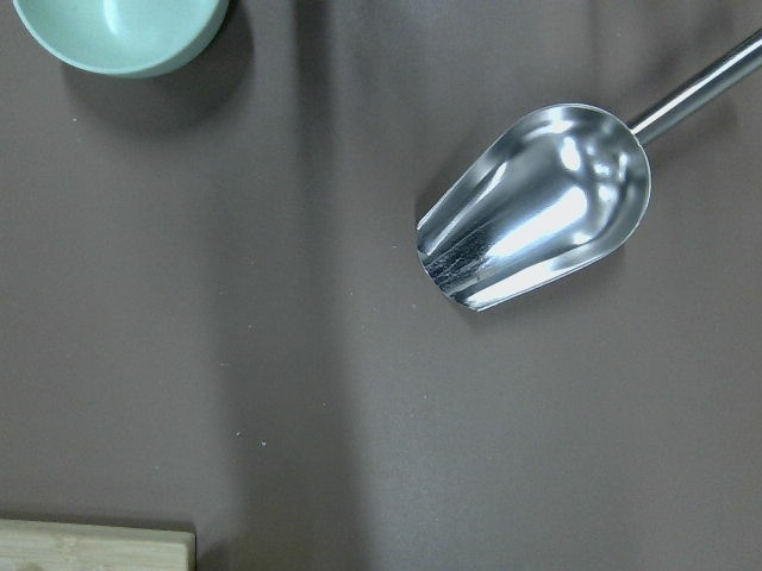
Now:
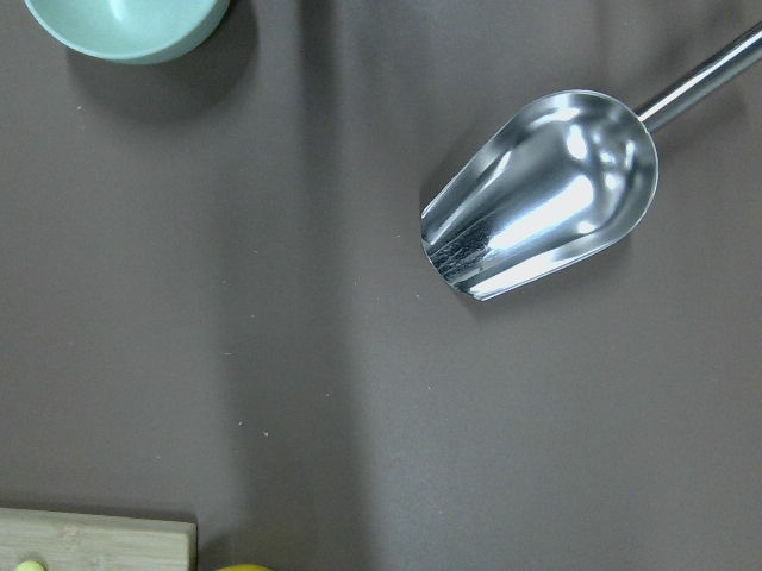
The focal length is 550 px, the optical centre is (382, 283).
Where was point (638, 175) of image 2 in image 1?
[631, 186]
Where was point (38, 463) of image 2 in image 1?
[36, 474]
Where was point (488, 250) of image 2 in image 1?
[484, 260]
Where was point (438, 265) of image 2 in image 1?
[434, 276]
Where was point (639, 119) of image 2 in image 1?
[632, 132]
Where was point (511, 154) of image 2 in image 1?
[507, 164]
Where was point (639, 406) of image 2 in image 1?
[634, 413]
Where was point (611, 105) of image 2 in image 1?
[604, 118]
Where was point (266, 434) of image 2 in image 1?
[263, 444]
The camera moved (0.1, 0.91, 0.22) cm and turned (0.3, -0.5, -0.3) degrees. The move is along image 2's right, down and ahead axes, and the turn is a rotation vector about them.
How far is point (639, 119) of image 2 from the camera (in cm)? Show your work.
Match in image 1: (632, 132)
Lens distortion: small
With the camera's turn undone = (632, 132) rotated by (-0.3, 0.5, 0.3) degrees = (638, 136)
Shift in y = 136 - 119 = 17 px
Pixels from centre = 136 - 283 = -147 px
Depth = (focal length * move down - pixels from centre * move ahead) / shift = (550 * 0.91 - (-147) * 0.22) / 17 = (500.5 - (-32.34)) / 17 = 532.84 / 17 = 31.3 cm
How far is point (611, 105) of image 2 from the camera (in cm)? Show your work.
Match in image 1: (604, 118)
Lens distortion: small
With the camera's turn undone = (604, 118) rotated by (-0.3, 0.5, 0.3) degrees = (610, 122)
Shift in y = 122 - 105 = 17 px
Pixels from centre = 122 - 283 = -161 px
Depth = (focal length * move down - pixels from centre * move ahead) / shift = (550 * 0.91 - (-161) * 0.22) / 17 = (500.5 - (-35.42)) / 17 = 535.92 / 17 = 31.5 cm
